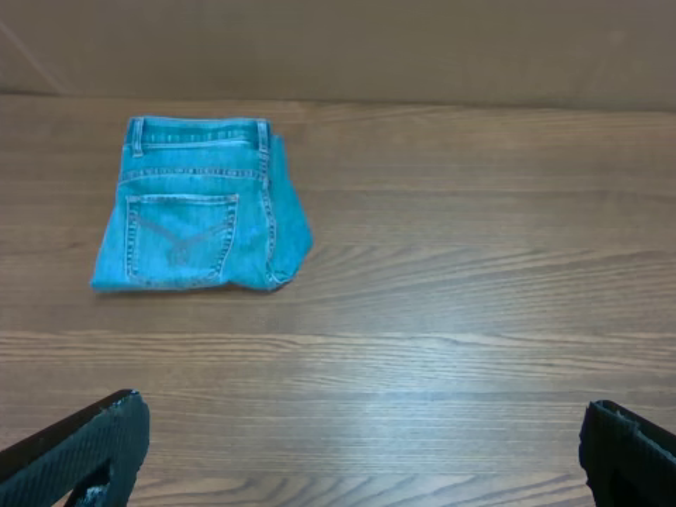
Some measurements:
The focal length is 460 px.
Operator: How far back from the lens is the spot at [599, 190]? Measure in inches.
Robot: 26.0
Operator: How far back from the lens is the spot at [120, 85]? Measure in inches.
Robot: 28.2
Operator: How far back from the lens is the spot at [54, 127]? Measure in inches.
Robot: 28.1
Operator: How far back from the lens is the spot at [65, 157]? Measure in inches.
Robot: 27.2
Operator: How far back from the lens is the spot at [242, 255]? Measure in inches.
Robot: 22.3
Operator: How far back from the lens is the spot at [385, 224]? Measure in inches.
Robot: 25.2
